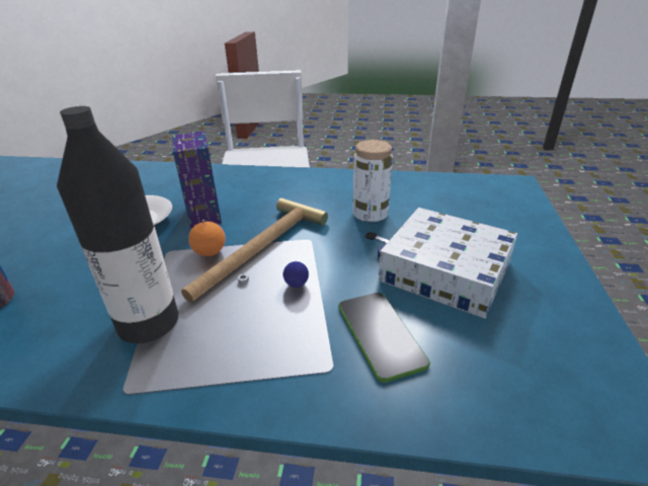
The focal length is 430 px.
Need the farther of the phone located at (383, 337) and the bottle located at (115, 230) from the camera.
=> phone
If I drew a straight line from the bottle located at (115, 230) to the hammer located at (254, 246), how long would it be? Use centimetres. Number only.
=> 28.1
How much distance lies between the box located at (448, 260) and the phone located at (383, 337), point to point? Use centimetres. Number only.
=> 15.8
Which of these two is further from the camera: the hammer located at (254, 246), point (141, 207)?
=> hammer located at (254, 246)
Identify the one closer to the camera: point (0, 242) or point (578, 365).
=> point (578, 365)
